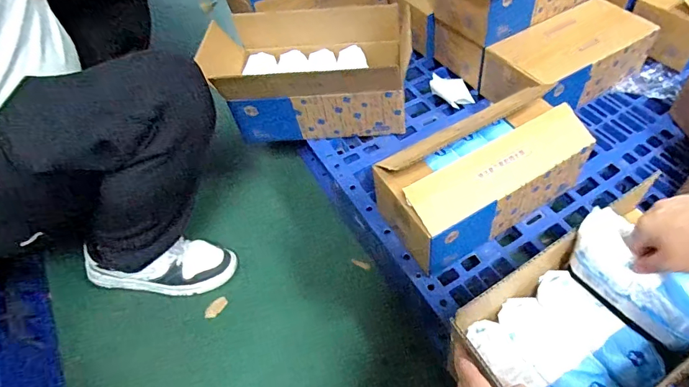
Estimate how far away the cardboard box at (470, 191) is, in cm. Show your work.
Endpoints: (390, 227), (576, 115)
Actual span ~ 35.9 cm
Span in pixels = sqrt((576 - 390)**2 + (227 - 115)**2) = 217 px
Focal length ~ 420 px
Depth = focal length * actual span / span in pixels = 420 * 35.9 / 217 = 69.5 cm
